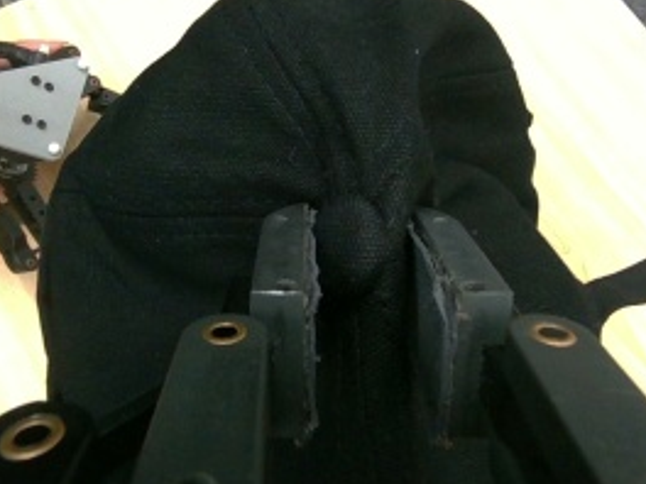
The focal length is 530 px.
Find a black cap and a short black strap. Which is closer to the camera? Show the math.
Black cap: pixel (307, 130), depth ≈ 10.5 cm
Short black strap: pixel (637, 279), depth ≈ 38.8 cm
Depths: 10.5 < 38.8
Answer: black cap
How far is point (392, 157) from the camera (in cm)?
9.7
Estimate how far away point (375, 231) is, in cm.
9.3
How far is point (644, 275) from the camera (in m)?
0.390
